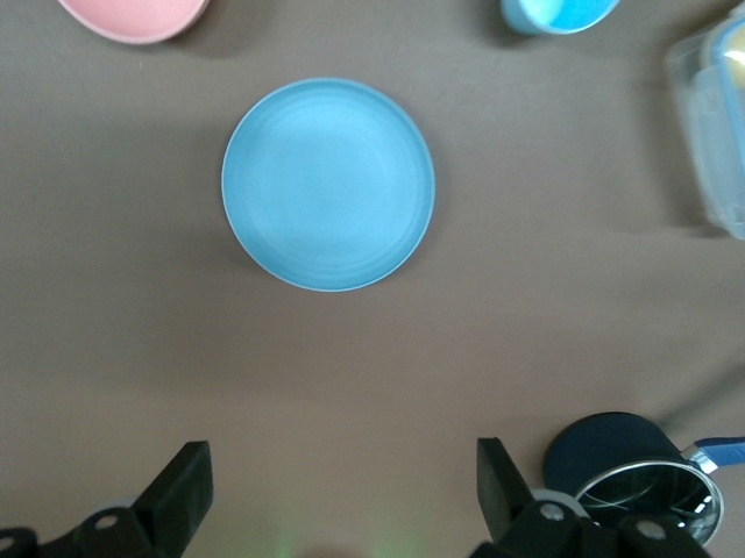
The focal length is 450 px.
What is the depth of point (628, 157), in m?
0.430
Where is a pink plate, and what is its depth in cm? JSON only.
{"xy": [135, 22], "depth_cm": 36.9}
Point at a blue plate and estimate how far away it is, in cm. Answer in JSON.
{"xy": [330, 174], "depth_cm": 43.7}
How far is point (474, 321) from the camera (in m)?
0.496
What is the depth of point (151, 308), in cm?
49.0
